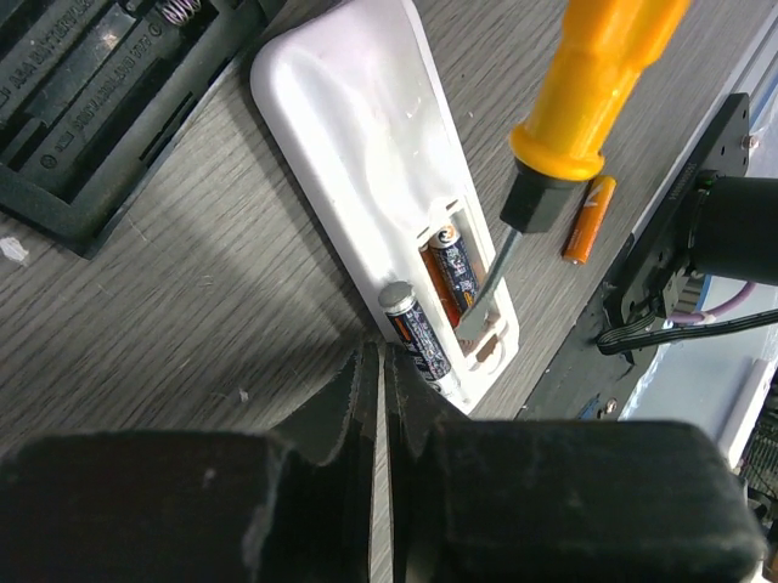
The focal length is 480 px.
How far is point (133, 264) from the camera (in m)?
0.104
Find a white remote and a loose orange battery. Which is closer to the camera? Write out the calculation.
White remote: pixel (366, 146), depth: about 11.4 cm
Loose orange battery: pixel (590, 219), depth: about 22.2 cm
Compare the depths: 11.4 < 22.2
Answer: white remote
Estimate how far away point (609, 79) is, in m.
0.077
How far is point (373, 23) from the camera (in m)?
0.110
